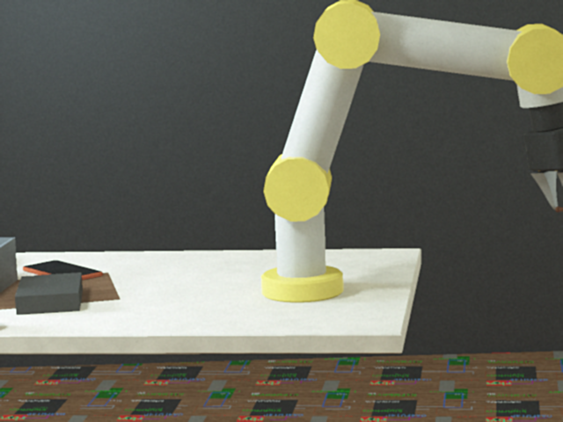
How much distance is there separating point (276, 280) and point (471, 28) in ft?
1.643

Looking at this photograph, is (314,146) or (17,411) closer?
(314,146)

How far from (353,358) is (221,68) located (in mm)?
1060

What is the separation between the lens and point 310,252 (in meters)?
2.449

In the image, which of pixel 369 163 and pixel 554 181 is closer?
pixel 554 181

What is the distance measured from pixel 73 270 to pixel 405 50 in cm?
73.7

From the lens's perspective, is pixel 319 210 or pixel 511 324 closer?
pixel 319 210

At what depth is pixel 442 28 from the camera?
2377mm

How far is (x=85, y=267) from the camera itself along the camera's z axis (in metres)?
2.720

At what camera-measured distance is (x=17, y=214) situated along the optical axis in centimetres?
507.6

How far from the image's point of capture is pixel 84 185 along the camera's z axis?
5.050 metres

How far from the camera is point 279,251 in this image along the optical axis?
97.17 inches

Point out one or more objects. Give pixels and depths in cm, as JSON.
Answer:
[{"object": "phone", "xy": [62, 268], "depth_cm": 272.1}]

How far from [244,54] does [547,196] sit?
260.8 cm

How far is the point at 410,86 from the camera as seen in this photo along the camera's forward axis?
4957 mm

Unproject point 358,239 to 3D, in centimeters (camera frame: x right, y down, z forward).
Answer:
(25.4, 9.4, 505.4)

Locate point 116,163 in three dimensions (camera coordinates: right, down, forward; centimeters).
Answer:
(-54.2, -15.5, 503.4)

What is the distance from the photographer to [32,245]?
5.093 m
